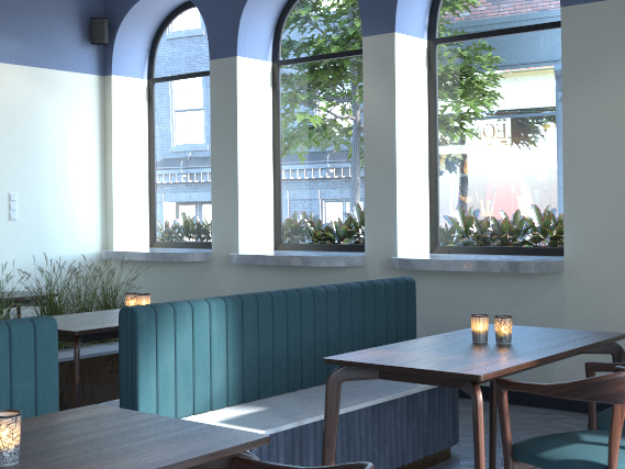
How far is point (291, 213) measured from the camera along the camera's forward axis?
8598 millimetres

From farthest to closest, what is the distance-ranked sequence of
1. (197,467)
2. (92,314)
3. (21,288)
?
(21,288), (92,314), (197,467)

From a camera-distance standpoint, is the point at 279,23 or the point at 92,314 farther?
the point at 279,23

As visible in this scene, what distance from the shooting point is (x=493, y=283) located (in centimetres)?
689

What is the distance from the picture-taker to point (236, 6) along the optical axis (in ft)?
27.1

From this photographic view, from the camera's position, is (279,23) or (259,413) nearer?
(259,413)

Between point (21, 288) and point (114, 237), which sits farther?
point (114, 237)

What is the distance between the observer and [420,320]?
725 centimetres

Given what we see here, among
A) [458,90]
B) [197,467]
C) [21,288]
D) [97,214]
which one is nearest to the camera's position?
[197,467]

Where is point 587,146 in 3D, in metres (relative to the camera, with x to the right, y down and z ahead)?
(1.79, -0.58, 6.45)

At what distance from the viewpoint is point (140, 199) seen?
9569 mm

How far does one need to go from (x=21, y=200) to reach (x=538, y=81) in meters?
4.54

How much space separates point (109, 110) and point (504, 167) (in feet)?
13.0

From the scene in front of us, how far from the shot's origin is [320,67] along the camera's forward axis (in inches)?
329

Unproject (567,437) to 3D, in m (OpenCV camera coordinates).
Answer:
(0.95, 0.76, 3.70)

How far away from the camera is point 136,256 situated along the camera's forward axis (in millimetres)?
8661

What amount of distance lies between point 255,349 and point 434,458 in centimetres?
126

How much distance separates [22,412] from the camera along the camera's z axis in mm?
3548

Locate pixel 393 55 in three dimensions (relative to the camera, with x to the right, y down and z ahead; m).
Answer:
(0.61, -1.35, 7.33)

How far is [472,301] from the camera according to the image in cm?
699

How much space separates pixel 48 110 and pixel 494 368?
245 inches

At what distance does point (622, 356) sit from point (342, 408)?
1.33 meters

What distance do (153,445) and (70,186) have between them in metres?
6.90
